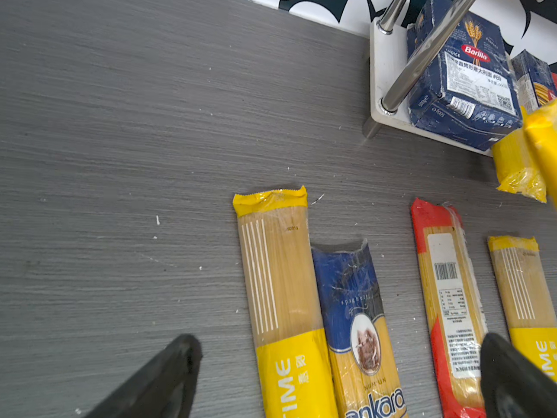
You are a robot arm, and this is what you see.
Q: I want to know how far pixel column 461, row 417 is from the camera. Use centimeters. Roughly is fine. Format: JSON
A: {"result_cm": 31}
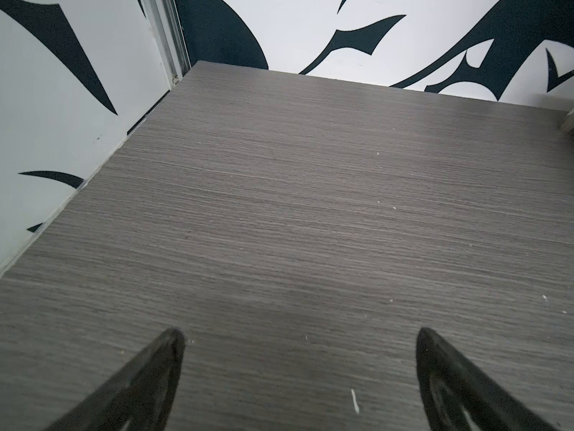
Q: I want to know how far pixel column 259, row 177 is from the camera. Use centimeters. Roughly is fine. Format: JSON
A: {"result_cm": 24}
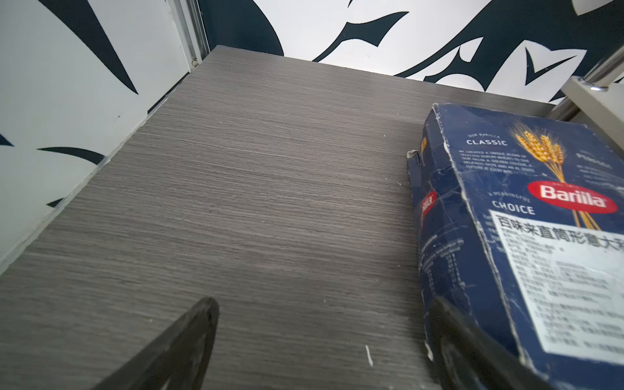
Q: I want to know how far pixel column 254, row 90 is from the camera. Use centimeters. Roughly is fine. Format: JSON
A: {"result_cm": 31}
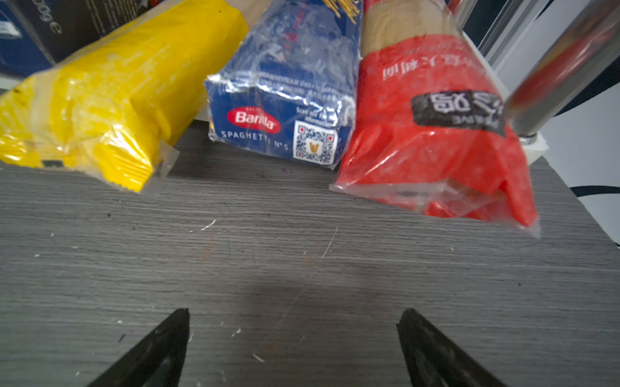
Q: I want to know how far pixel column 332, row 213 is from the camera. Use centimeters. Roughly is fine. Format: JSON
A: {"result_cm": 18}
